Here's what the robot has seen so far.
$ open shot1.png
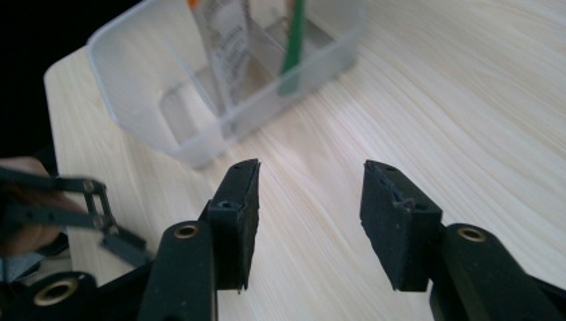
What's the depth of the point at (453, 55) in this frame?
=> 28.1cm
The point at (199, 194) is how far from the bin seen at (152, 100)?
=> 14.0cm
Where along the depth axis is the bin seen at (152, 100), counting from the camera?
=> 34.0cm
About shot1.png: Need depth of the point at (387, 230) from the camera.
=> 8.0cm
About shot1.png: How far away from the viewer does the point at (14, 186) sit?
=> 16.5cm
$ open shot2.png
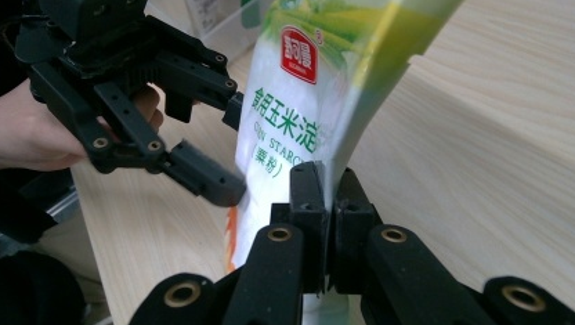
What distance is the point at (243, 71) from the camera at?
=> 34.7cm
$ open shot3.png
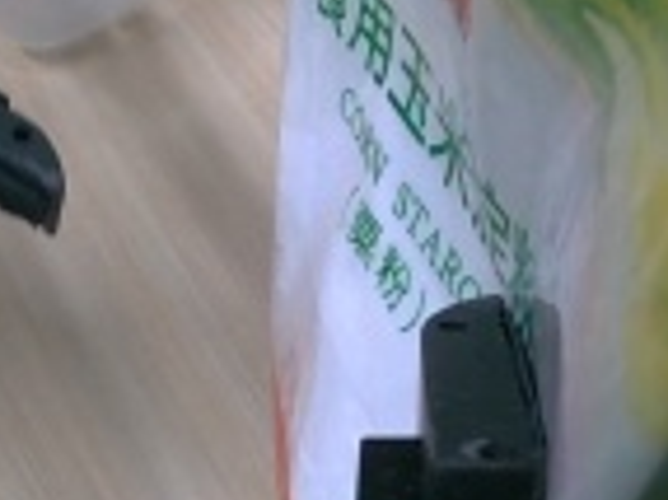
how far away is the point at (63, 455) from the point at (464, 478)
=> 19.4cm
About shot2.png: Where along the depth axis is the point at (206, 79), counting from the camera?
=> 18.1cm
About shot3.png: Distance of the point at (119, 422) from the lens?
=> 25.4cm
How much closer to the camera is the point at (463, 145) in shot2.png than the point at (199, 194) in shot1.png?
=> 5.4cm
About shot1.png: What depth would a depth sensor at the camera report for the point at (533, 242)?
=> 19.8cm
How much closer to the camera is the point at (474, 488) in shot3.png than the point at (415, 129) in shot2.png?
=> 16.6cm
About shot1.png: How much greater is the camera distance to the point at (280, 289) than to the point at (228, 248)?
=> 15.4cm
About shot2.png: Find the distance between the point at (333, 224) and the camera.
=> 8.0cm
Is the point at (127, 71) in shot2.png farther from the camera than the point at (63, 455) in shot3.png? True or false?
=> false
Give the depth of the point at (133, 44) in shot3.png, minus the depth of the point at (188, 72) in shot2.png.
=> 13.5cm
